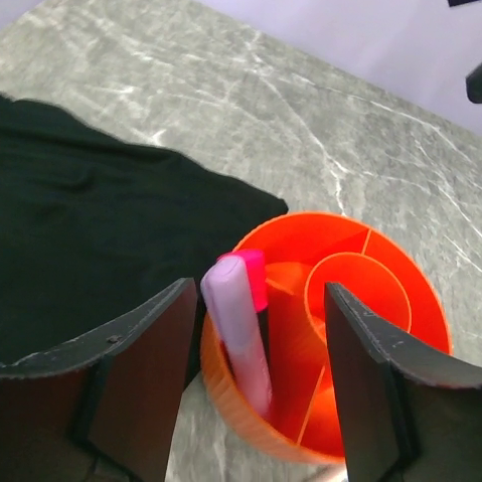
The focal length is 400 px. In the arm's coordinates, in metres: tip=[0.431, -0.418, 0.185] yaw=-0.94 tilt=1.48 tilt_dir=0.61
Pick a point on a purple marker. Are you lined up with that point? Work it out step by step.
Purple marker: at (241, 336)
Where the gripper would land if it went straight down: (235, 340)
Offset right in the image ≈ 0.003 m
Offset up in the image ≈ 0.002 m
Image right, in the arm's axes = (cos(yaw), sin(yaw)) = (cos(-0.94), sin(-0.94)) = (0.590, -0.808)
Image up, in the arm's axes = (-sin(yaw), cos(yaw)) = (0.808, 0.590)
Move = offset right × image right + offset up × image up = 0.003 × (0.590, -0.808) + 0.002 × (0.808, 0.590) = (0.003, -0.001) m
Goal = tip + move = (0.431, -0.418) + (0.003, -0.001) = (0.434, -0.419) m
Length of the move = √(0.003² + (-0.001)²) = 0.003 m
Lined up (within 0.02 m)? 0.003 < 0.02, so yes
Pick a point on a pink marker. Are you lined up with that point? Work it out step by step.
Pink marker: at (253, 276)
Where the gripper would land if it went straight down: (235, 340)
Offset right in the image ≈ 0.006 m
Offset up in the image ≈ 0.034 m
Image right, in the arm's axes = (cos(yaw), sin(yaw)) = (cos(-0.94), sin(-0.94)) = (0.590, -0.808)
Image up, in the arm's axes = (-sin(yaw), cos(yaw)) = (0.808, 0.590)
Move = offset right × image right + offset up × image up = 0.006 × (0.590, -0.808) + 0.034 × (0.808, 0.590) = (0.031, 0.015) m
Goal = tip + move = (0.431, -0.418) + (0.031, 0.015) = (0.462, -0.403) m
Length of the move = √(0.031² + 0.015²) = 0.034 m
Lined up (within 0.02 m)? 0.034 ≥ 0.02, so no
